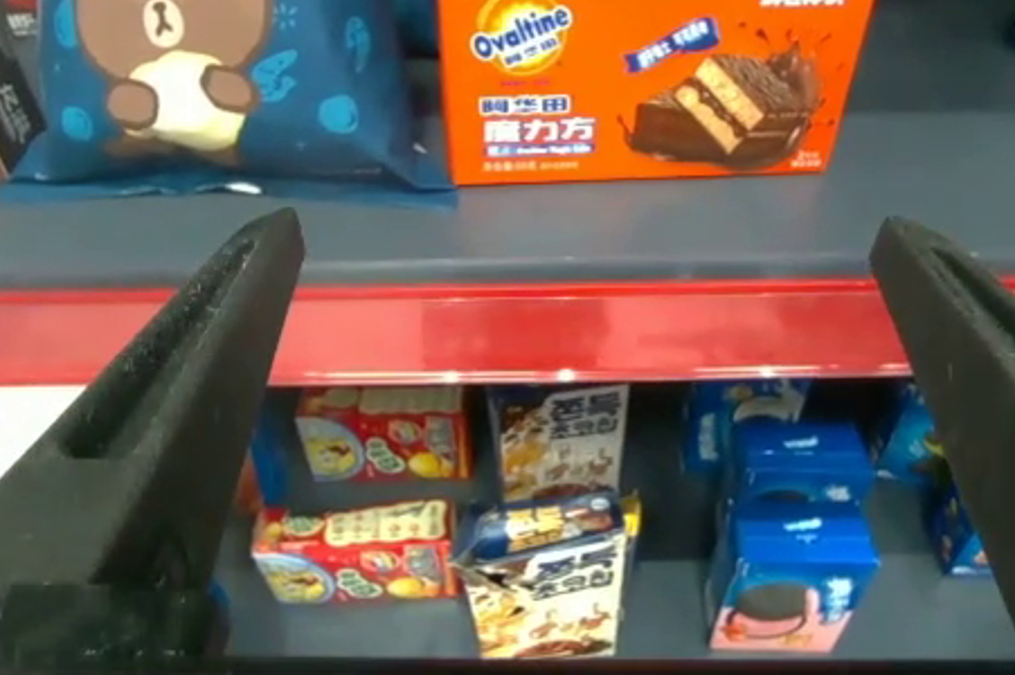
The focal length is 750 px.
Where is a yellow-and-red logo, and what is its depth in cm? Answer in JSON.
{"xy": [521, 30], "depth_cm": 29.1}
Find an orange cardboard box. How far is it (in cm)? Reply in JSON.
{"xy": [651, 48], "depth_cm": 30.2}
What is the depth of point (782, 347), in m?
0.305
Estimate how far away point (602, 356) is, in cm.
30.3
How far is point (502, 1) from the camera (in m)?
0.284
